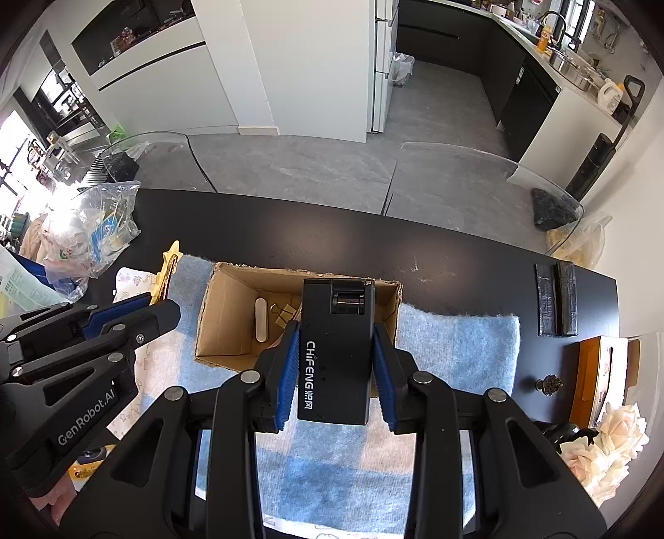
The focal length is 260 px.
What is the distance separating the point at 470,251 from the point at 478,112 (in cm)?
195.6

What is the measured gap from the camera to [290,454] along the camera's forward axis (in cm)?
28.6

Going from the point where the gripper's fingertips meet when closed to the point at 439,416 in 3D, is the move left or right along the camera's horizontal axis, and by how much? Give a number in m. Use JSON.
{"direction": "right", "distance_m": 0.028}

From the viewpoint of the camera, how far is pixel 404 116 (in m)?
1.570

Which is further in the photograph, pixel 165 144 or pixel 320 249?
pixel 165 144

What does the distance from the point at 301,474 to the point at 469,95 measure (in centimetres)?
263.2

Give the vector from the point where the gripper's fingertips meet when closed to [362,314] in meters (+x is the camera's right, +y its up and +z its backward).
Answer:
(0.011, 0.015, 0.021)

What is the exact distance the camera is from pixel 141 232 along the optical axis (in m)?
0.476

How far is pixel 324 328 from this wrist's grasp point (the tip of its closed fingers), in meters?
0.022

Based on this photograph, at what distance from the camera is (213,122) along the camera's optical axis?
1.547 m

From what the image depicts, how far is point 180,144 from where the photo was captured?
167.4 centimetres

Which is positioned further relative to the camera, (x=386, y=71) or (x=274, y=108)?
(x=274, y=108)

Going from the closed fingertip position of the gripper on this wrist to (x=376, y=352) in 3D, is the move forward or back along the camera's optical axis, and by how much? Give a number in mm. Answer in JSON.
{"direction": "back", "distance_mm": 31}

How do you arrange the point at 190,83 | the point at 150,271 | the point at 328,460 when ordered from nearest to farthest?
1. the point at 328,460
2. the point at 150,271
3. the point at 190,83

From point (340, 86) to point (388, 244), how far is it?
1.155 metres

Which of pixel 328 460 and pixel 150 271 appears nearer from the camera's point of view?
pixel 328 460

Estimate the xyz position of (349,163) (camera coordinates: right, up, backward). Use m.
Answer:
(0.095, 0.585, -1.418)

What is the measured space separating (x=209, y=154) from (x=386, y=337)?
6.267ft

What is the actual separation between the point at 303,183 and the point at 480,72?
92.81 inches

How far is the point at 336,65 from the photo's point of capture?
3.275ft

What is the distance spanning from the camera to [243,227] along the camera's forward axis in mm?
453

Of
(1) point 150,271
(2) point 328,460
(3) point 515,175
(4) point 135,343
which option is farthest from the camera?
(1) point 150,271

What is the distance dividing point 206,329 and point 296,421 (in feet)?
0.604

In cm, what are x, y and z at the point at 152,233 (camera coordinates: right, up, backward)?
(-41.1, 6.9, -47.1)

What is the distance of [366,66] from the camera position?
974 millimetres

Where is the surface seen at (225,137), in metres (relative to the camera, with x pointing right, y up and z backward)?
(-0.801, 0.937, -1.616)

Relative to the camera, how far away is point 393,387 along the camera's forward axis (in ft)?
0.241
